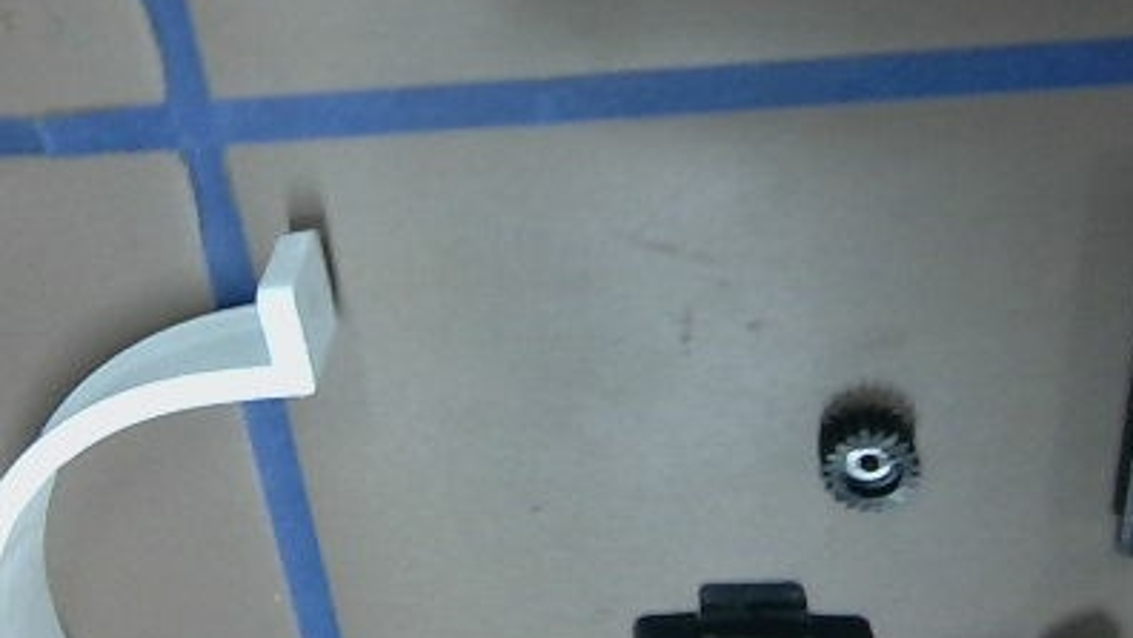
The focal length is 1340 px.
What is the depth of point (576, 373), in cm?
29.3
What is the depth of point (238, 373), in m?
0.262
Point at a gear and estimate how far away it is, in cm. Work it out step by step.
Location: (865, 430)
Opposite edges: (869, 390), (869, 507)
Size in pixels = 507 - 390 = 117 px
Real size ≈ 2.5 cm
Distance = focal length × real size / size in pixels = 1340 × 2.5 / 117 = 28.6 cm
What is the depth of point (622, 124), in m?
0.268
